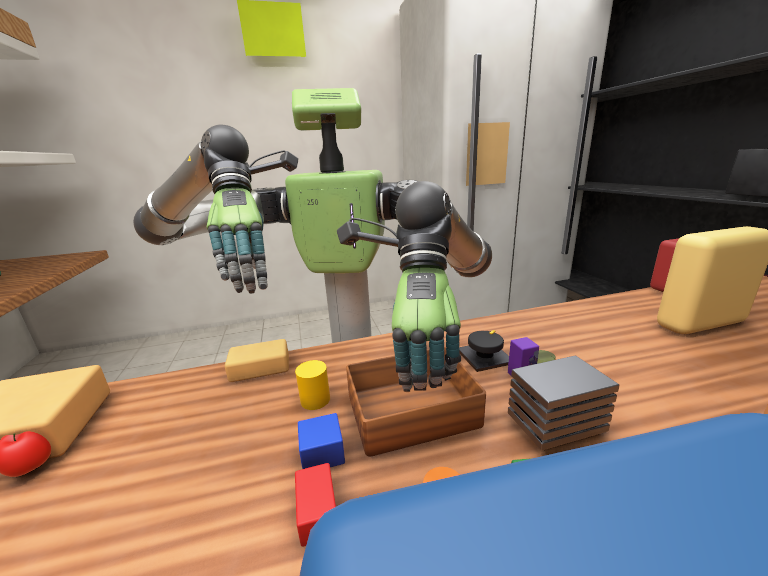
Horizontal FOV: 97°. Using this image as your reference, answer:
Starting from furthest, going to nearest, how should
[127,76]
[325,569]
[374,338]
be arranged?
[127,76] → [374,338] → [325,569]

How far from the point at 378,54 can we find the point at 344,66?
295mm

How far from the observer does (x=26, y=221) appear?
2.484 m

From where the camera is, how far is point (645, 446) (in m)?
0.205

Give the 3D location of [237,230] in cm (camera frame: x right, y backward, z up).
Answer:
(-21.5, -50.0, 8.4)

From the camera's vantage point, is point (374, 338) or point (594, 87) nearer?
point (374, 338)

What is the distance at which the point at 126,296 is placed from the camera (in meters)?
2.826

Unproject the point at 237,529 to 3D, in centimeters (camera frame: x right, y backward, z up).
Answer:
(-23.5, -54.8, -38.8)

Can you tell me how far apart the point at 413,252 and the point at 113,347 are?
3366 millimetres

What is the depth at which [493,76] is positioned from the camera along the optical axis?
6.963 feet

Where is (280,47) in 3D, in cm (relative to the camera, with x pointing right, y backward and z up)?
(-74.0, -244.1, 172.1)

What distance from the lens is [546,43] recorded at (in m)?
2.141

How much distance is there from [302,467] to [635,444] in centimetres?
57.2

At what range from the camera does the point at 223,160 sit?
1.792 ft

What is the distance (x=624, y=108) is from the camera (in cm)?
241.6

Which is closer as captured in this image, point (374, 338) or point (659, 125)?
point (374, 338)

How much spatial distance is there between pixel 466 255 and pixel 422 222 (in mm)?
186

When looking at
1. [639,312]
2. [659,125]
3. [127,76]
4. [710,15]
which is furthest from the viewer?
[127,76]

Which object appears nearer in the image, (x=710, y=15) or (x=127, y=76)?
(x=710, y=15)

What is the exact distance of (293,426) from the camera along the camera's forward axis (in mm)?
755

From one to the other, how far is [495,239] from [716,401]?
1857 millimetres

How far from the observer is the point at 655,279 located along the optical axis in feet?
4.405

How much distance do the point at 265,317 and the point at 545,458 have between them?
3.235 metres
